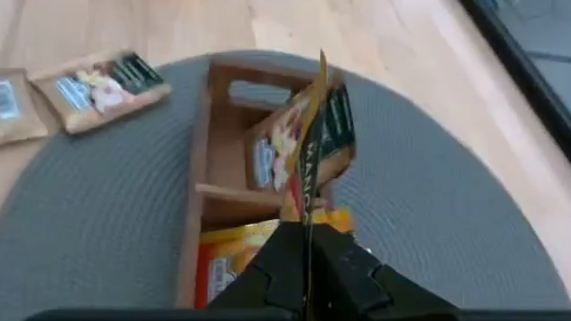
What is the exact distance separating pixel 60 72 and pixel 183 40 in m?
0.101

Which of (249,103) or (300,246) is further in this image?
(249,103)

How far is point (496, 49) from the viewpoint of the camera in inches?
18.14

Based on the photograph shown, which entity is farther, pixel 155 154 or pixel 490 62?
pixel 490 62

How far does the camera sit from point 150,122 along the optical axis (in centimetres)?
26.0

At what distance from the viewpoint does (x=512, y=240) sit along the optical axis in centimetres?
29.7

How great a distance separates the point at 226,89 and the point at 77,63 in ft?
0.408

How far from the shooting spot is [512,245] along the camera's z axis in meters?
0.293

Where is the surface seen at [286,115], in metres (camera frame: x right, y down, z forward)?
(0.000, -0.026, 0.220)

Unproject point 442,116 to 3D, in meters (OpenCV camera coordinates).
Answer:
(0.146, -0.041, 0.361)

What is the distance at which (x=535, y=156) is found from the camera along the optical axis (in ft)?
1.204

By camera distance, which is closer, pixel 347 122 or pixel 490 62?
pixel 347 122

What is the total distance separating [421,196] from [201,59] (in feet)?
0.677

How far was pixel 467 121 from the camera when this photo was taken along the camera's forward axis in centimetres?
36.8

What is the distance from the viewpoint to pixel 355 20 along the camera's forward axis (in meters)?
0.415

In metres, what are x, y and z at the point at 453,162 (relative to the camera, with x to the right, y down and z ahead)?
(0.141, 0.002, 0.328)

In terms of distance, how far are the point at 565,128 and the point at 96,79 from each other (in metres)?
0.428

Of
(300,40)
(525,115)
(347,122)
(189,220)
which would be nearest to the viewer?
(189,220)

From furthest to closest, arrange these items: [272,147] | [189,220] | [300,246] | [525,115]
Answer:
1. [525,115]
2. [272,147]
3. [189,220]
4. [300,246]

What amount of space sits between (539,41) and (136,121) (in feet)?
9.512

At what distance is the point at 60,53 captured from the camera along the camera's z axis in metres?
0.271

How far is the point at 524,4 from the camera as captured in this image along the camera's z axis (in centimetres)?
274.2

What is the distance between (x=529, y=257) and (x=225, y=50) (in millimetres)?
290
